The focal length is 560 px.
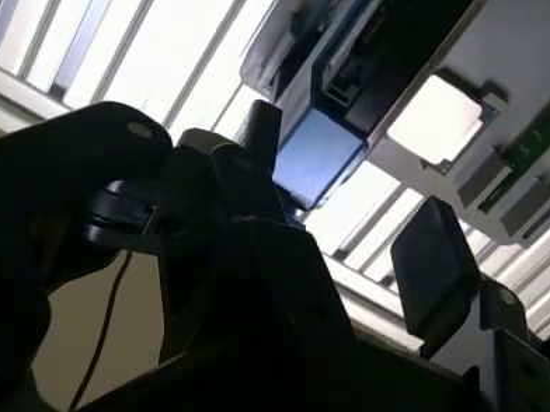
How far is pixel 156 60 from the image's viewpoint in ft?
1.016

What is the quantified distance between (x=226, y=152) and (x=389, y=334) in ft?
1.028

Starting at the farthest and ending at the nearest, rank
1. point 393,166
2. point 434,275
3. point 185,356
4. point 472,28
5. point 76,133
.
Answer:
point 393,166 > point 472,28 > point 434,275 > point 76,133 > point 185,356

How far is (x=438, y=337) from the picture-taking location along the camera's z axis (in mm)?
121

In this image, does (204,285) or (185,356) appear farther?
(204,285)

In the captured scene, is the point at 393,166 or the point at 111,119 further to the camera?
the point at 393,166

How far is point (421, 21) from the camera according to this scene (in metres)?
0.143

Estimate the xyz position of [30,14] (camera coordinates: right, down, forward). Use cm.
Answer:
(-12.8, -10.1, 30.3)

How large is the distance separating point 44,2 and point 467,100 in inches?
8.95

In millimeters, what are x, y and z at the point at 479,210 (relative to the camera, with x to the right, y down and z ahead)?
(117, 3, 308)

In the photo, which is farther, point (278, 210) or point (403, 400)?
point (278, 210)

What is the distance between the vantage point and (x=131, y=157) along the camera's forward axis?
0.327ft

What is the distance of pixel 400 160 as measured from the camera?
314 mm

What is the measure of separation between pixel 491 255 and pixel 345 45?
25.4cm

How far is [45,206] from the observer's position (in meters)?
0.083

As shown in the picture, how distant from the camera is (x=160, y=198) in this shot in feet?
0.331

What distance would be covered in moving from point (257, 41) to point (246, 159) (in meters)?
0.191

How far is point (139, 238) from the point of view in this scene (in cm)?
10.0

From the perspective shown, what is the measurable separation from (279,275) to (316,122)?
78mm

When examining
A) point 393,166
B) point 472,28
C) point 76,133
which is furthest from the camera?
point 393,166

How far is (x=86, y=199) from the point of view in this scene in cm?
9.3

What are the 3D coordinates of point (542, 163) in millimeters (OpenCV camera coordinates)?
(156, -25, 311)
